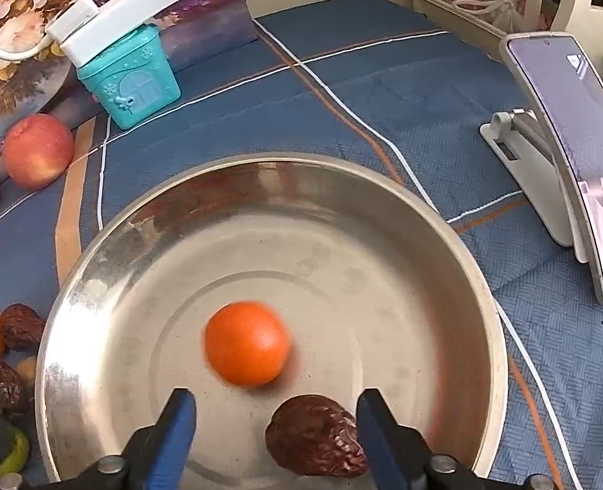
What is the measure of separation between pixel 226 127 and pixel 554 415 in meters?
0.285

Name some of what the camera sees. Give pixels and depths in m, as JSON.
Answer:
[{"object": "steel plate", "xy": [391, 198], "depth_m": 0.171}, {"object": "stand", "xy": [532, 177], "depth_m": 0.199}, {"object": "dark wrinkled date", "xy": [316, 443], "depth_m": 0.117}]

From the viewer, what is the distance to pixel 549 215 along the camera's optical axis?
0.599 feet

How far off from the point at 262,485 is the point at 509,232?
19.2cm

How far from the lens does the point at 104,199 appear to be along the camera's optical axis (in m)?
0.242

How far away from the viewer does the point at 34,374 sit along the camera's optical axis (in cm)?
16.3

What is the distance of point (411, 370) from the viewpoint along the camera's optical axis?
0.493 feet

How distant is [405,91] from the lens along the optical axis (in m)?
0.265

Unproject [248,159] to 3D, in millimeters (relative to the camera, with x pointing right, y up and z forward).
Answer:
(-29, 50, 198)

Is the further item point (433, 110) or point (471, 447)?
point (433, 110)

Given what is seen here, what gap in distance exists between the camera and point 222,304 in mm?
188

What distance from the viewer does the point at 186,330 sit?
0.599 ft

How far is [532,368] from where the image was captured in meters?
0.141

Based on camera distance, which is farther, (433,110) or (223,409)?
(433,110)

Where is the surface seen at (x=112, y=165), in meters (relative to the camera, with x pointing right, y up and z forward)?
(-0.158, 0.074, 0.267)

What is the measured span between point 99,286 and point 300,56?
278mm

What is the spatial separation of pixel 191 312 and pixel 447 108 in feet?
0.777

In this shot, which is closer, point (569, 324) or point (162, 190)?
point (569, 324)
